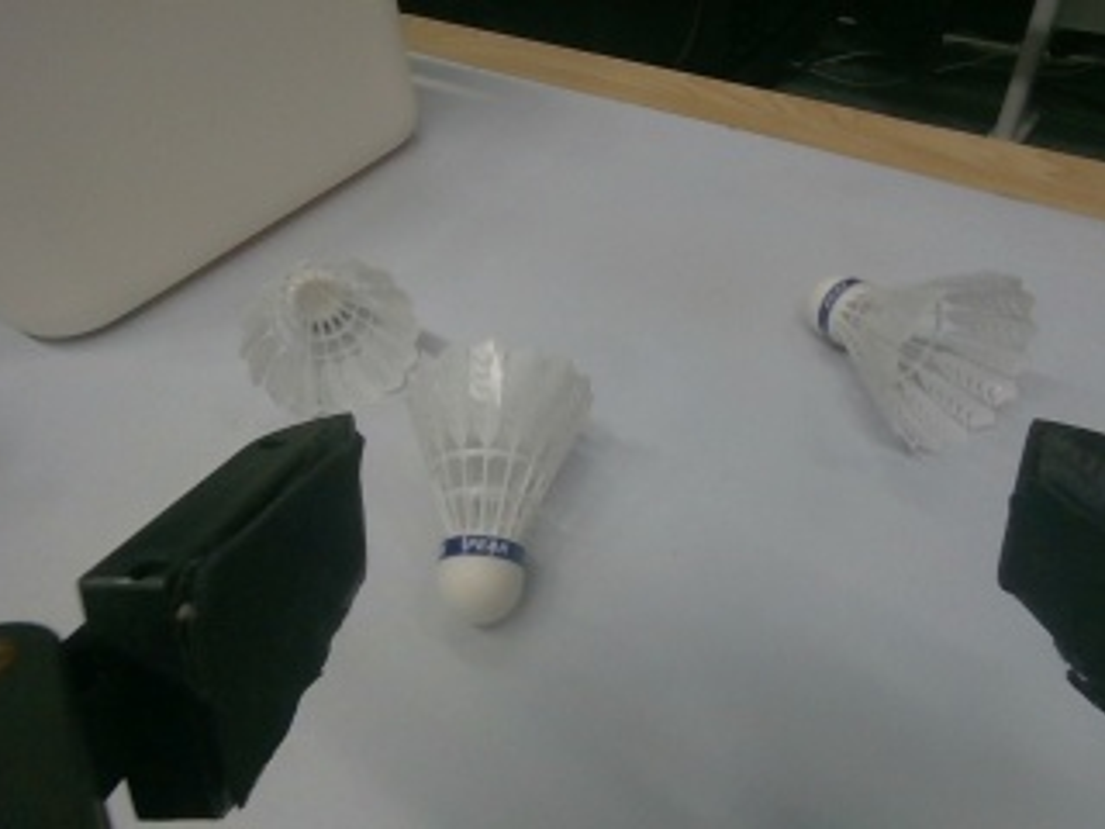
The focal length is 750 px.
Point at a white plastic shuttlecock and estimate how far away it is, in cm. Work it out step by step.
Pixel: (934, 336)
Edge pixels: (920, 283), (928, 449)
Size in the image = sqrt((928 - 920)^2 + (449 - 283)^2) = 166 px
Real size ≈ 6.0 cm
Depth = focal length * real size / size in the image = 750 * 6.0 / 166 = 27.1 cm
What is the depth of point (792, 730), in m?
0.21
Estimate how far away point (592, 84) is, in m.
0.54
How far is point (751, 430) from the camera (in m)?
0.28
